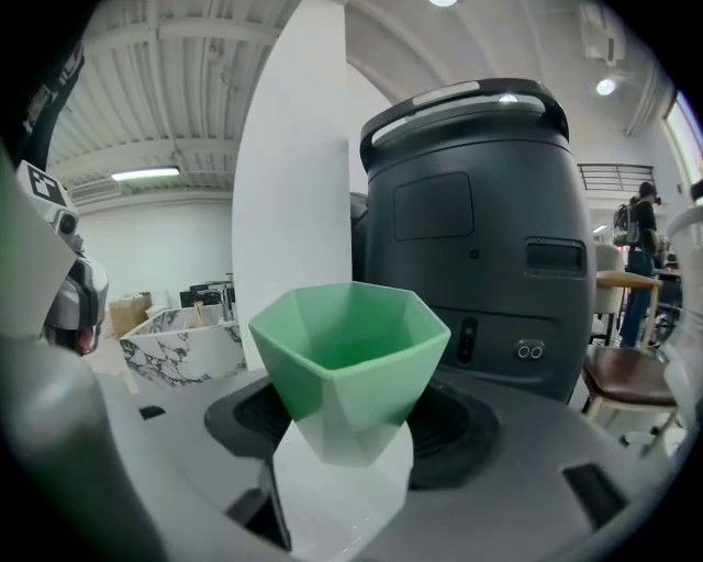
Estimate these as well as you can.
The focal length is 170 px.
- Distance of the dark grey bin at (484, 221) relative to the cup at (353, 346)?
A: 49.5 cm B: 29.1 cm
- B
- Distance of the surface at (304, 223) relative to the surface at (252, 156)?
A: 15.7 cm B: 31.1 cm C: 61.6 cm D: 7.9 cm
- A
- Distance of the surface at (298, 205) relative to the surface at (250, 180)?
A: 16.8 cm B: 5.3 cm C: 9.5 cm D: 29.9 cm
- C
